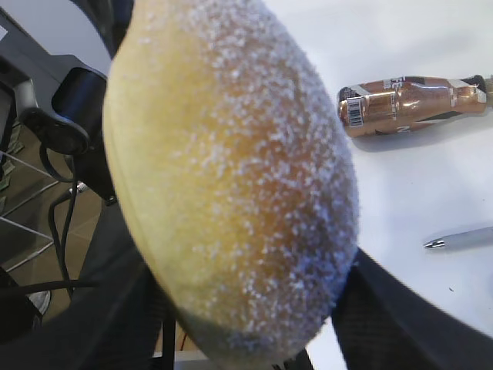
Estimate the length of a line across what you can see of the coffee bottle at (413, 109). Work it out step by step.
Physical size ≈ 5.4 cm
Edge pixels: (408, 76), (417, 128)
Apparent size = √((417 - 408)² + (128 - 76)²) = 53 px
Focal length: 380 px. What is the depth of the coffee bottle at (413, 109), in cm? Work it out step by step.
Distance from the camera = focal length × physical size / apparent size = 380 × 5.4 / 53 = 38.7 cm
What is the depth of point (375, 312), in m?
0.08
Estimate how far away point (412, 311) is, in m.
0.08
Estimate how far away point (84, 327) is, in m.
0.07
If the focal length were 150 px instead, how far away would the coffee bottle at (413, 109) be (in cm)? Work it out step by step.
Distance from the camera = focal length × physical size / apparent size = 150 × 5.4 / 53 = 15.3 cm
